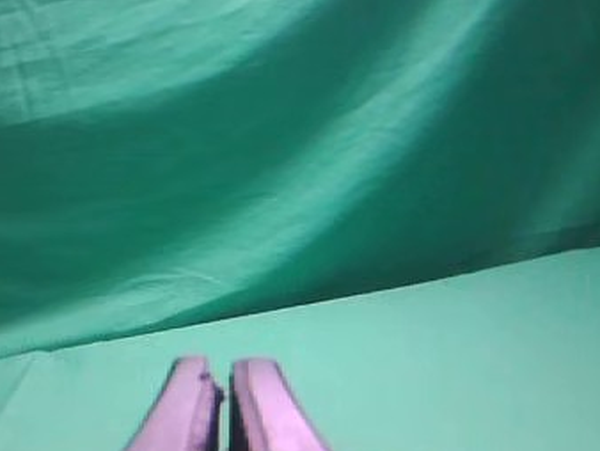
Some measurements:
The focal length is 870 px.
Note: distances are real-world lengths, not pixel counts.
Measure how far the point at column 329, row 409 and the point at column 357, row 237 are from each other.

16.9 cm

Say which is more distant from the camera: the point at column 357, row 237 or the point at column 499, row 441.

the point at column 357, row 237

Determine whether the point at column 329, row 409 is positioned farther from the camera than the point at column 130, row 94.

no

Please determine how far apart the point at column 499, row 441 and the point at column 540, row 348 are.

8.8 cm

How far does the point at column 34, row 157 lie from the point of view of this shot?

67.1 cm

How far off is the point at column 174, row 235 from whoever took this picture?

70.4 cm

